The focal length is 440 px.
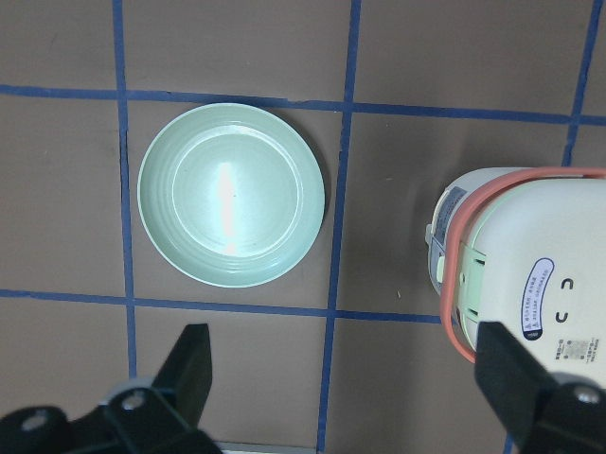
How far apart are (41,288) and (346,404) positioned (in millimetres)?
389

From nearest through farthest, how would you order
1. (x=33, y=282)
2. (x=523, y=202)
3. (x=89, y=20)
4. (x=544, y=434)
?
(x=544, y=434) < (x=523, y=202) < (x=89, y=20) < (x=33, y=282)

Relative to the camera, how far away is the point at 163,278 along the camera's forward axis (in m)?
0.509

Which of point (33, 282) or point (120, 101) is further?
point (33, 282)

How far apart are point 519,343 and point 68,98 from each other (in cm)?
50.6

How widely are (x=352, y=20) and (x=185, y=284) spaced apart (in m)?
0.345

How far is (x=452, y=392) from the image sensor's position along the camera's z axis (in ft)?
1.727

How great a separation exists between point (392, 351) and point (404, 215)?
164 millimetres

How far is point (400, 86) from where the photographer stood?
0.469m

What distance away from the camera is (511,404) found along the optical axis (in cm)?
12.3

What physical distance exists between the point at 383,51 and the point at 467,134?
0.416 ft

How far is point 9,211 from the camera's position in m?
0.500

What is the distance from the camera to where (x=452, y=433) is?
53.5 cm

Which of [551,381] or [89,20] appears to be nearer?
[551,381]

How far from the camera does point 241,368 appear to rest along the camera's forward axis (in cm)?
52.7

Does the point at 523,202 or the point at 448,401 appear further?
the point at 448,401

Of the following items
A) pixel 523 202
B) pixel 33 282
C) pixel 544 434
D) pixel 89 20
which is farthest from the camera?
pixel 33 282

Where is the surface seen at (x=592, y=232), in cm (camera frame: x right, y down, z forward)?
(20.6, 0.4, 31.5)

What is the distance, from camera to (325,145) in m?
0.480

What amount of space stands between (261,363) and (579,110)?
456 mm

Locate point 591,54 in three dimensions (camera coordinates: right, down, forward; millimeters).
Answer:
(300, -182, 460)

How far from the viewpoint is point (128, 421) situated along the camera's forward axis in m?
0.095

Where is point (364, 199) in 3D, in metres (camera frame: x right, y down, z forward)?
(0.064, -0.030, 0.490)
